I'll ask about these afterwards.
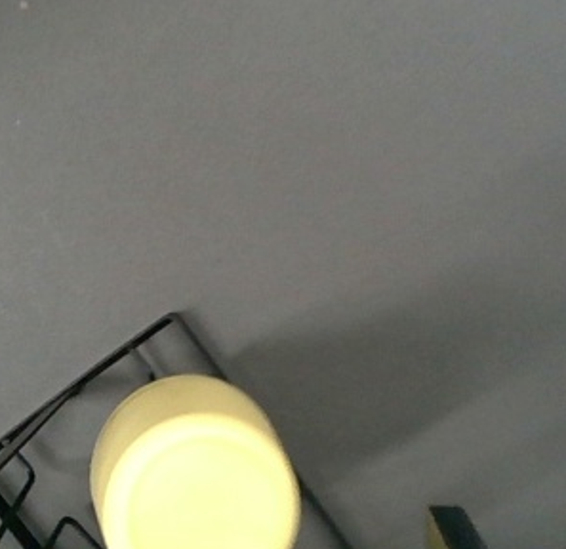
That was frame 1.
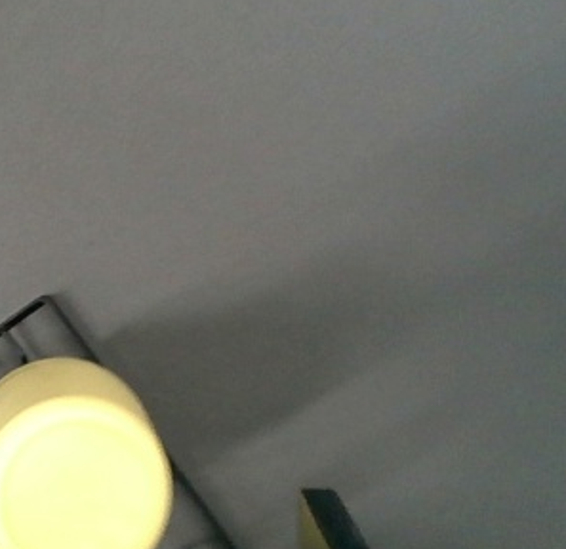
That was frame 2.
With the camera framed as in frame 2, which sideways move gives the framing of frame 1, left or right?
left
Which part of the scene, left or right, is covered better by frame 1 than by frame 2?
left
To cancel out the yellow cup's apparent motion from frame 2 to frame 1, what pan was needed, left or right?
right
